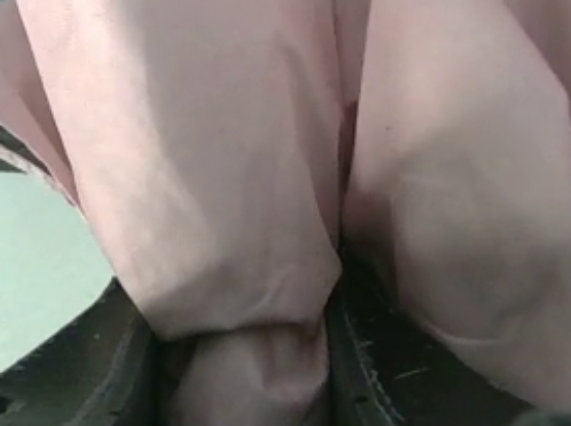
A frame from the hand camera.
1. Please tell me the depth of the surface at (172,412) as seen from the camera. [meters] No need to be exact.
0.10 meters
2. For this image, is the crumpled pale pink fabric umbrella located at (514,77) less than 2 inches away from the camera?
no
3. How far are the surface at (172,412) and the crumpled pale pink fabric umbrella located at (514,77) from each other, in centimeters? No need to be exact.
6 centimeters
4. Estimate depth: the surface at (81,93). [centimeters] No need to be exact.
11 centimeters
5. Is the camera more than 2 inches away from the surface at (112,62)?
yes
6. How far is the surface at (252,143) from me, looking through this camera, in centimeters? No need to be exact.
11 centimeters
